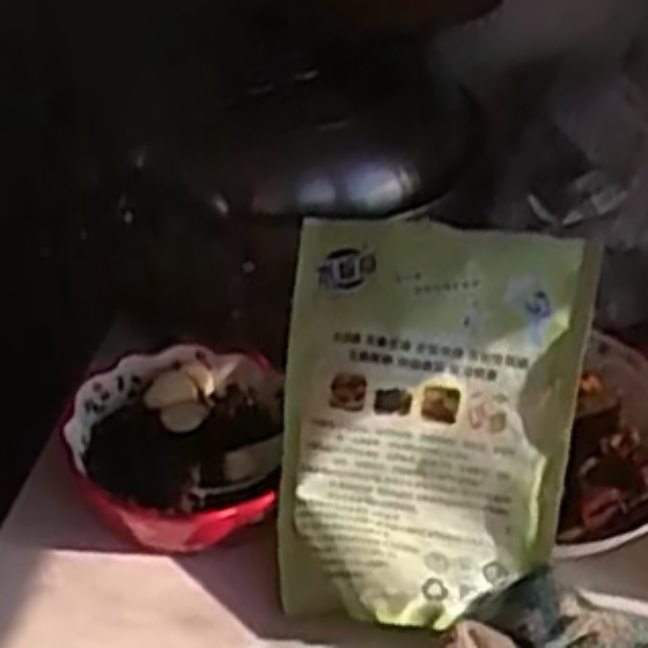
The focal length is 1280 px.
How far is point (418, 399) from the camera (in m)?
0.617
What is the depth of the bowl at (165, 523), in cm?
71.6
